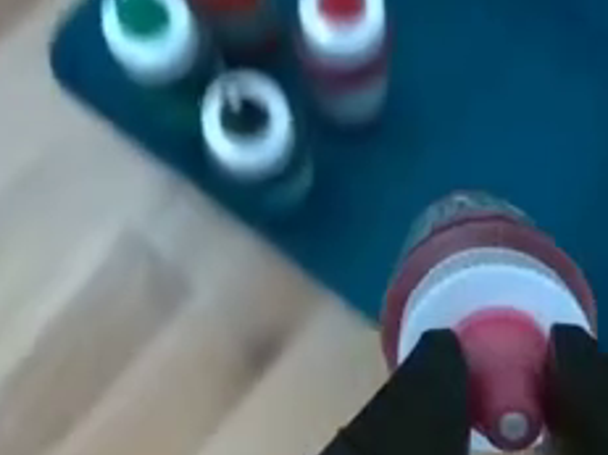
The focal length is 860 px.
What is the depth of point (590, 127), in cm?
37.7
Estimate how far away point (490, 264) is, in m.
0.12
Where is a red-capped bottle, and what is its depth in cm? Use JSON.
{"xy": [338, 6], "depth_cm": 26.4}
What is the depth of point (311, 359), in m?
0.35
